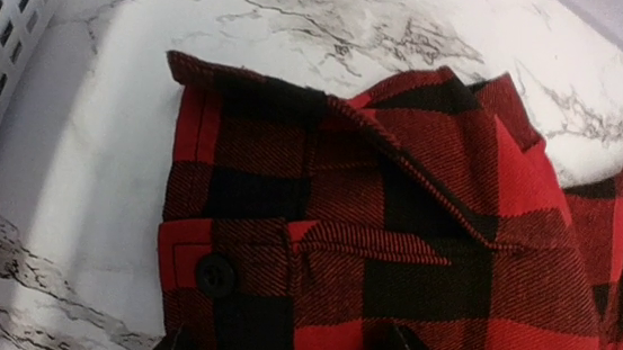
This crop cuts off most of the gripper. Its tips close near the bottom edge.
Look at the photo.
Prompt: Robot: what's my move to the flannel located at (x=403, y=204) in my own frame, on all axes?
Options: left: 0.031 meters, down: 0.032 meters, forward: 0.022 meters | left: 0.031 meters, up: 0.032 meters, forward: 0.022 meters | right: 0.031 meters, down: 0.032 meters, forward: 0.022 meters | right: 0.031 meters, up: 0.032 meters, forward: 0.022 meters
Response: right: 0.031 meters, up: 0.032 meters, forward: 0.022 meters

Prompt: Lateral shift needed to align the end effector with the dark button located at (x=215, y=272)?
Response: left: 0.020 meters

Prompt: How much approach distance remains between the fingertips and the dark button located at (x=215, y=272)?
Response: 0.012 meters

